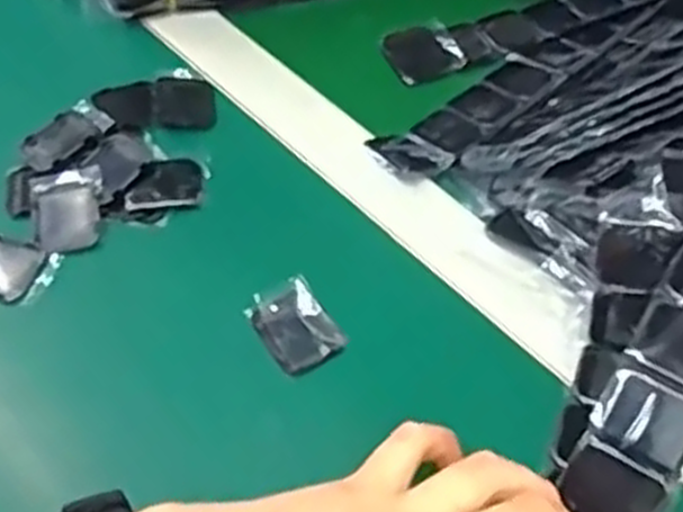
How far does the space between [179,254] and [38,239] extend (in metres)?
0.070

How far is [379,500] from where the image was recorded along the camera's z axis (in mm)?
334

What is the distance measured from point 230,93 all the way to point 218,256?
0.115 metres

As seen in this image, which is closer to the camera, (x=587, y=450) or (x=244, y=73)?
(x=587, y=450)

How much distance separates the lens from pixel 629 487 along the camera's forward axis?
35.5 cm

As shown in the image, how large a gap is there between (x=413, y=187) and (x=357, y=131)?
49 mm

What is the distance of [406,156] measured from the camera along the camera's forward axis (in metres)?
0.487

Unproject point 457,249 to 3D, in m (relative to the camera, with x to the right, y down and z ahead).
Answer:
(0.059, -0.004, 0.449)

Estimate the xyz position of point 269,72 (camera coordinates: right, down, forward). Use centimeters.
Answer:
(-4.3, -11.2, 53.4)

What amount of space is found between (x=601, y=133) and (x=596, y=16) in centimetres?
15.6

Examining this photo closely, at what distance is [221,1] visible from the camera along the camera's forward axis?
56.5 cm

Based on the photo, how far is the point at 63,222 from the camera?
18.09 inches

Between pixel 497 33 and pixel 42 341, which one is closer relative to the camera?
pixel 42 341

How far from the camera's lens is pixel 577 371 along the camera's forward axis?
0.406 meters

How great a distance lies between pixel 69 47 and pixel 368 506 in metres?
0.464

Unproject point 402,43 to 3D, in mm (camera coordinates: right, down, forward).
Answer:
(38, -134, 548)

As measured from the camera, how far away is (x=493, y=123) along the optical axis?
497mm

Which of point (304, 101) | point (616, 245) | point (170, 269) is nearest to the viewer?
point (616, 245)

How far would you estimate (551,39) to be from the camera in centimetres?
55.2

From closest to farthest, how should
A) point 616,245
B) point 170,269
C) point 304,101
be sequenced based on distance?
1. point 616,245
2. point 170,269
3. point 304,101

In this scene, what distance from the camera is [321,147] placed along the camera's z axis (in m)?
0.485

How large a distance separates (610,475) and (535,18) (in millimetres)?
321

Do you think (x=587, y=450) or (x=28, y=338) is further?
(x=28, y=338)
